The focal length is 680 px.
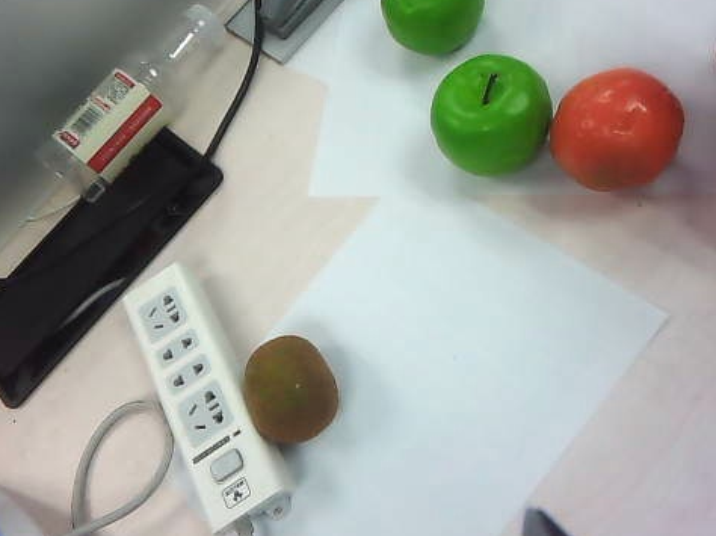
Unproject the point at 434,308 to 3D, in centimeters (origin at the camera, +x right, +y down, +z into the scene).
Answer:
(5.3, 2.8, 48.4)

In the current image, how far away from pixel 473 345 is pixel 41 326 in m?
0.361

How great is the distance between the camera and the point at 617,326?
44.3cm

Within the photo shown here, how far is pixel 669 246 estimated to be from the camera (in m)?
0.453

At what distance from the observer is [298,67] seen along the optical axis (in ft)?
1.995

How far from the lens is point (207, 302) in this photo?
20.65 inches

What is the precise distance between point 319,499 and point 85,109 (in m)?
0.376

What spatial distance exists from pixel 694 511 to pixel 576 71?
0.308 meters

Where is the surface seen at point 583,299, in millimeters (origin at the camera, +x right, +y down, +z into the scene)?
(146, 20, 456)

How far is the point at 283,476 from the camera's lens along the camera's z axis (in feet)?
1.461

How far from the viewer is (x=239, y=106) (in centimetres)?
61.2

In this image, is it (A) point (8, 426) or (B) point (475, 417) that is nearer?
(B) point (475, 417)

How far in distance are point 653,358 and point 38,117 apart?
1.723 feet

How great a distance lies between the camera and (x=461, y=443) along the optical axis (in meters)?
0.445

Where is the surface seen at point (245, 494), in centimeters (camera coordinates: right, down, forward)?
(-7.2, 14.4, 43.8)

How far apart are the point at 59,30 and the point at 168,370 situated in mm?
305

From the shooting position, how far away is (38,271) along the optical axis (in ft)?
1.966

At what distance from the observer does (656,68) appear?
502 millimetres

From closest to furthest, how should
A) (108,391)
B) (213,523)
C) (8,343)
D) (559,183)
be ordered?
(213,523) < (559,183) < (108,391) < (8,343)

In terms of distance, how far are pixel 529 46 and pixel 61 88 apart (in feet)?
1.316

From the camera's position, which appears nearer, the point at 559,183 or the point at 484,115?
the point at 484,115

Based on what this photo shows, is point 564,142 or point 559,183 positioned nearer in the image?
point 564,142

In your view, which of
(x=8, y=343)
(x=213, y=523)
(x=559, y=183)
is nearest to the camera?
(x=213, y=523)
